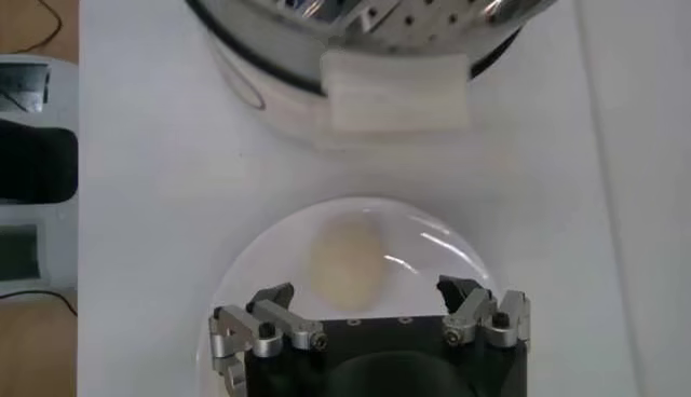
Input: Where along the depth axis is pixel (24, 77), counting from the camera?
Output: 83.1 centimetres.
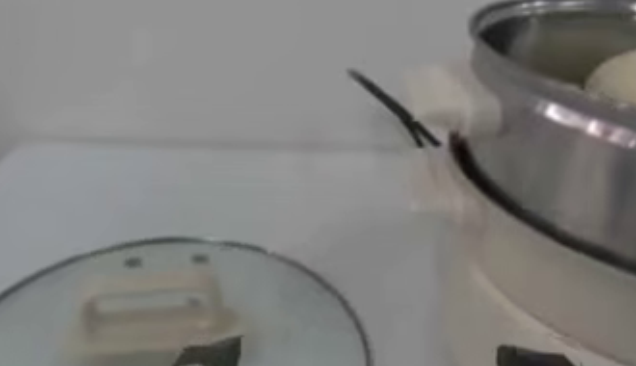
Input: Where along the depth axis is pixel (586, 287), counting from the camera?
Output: 29.5 centimetres.
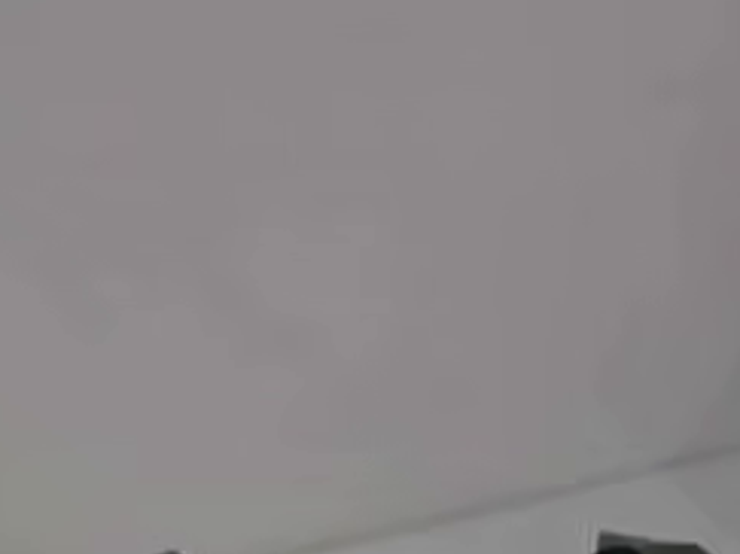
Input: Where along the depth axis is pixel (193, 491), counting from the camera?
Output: 58.7 centimetres.
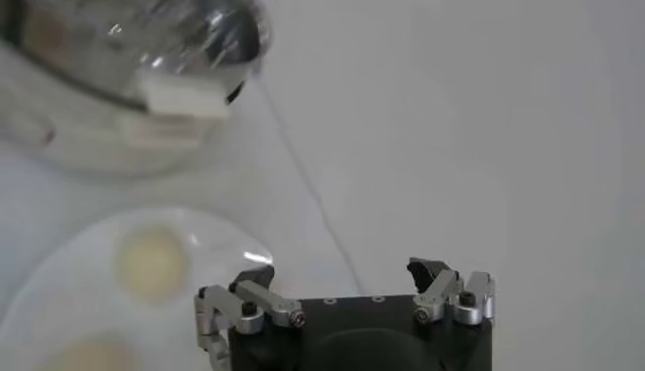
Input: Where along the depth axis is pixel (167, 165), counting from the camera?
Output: 49.8 centimetres.
